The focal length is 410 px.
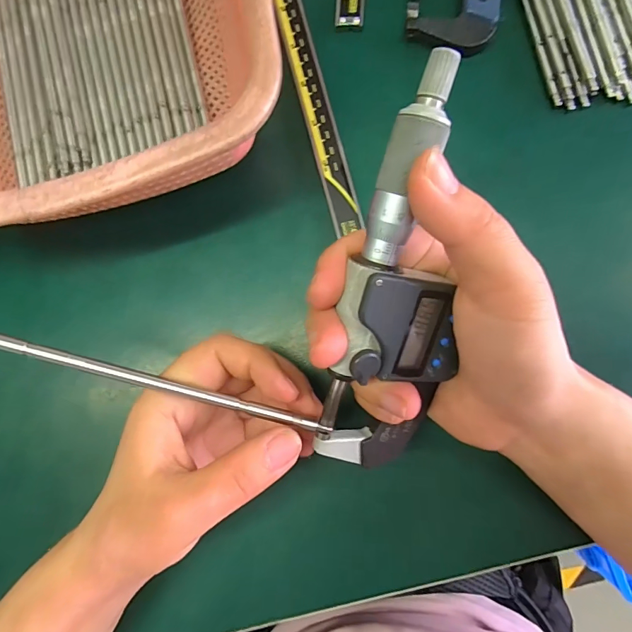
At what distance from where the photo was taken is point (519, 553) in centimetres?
20.6

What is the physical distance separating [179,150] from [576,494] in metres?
0.217

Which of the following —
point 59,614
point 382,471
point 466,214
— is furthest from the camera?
point 382,471

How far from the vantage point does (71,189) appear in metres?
0.174

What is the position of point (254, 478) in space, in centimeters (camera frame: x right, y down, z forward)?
(-2.3, 6.2, 15.6)

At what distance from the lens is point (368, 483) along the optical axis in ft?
0.758

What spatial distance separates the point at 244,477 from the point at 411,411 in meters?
0.067

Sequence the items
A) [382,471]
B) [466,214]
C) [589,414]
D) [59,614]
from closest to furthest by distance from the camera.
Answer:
[466,214]
[589,414]
[59,614]
[382,471]

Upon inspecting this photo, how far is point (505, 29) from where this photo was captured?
9.33 inches

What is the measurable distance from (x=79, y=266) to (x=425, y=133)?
219mm

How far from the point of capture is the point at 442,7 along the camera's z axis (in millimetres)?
236

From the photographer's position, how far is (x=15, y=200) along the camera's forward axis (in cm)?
17.5

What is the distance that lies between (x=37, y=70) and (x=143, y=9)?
0.073 meters

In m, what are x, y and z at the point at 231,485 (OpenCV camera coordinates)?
(-0.031, 0.063, 0.152)

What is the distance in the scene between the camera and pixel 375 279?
13.7 cm

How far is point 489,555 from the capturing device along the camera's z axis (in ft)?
0.688

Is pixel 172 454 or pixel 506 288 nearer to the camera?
pixel 506 288

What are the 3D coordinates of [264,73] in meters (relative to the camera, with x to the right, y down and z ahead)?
(-0.022, -0.102, 0.172)

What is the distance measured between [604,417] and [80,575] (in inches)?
8.41

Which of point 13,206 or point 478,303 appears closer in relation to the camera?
point 478,303

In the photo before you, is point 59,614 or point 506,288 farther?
point 59,614

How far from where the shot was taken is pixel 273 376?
6.74 inches
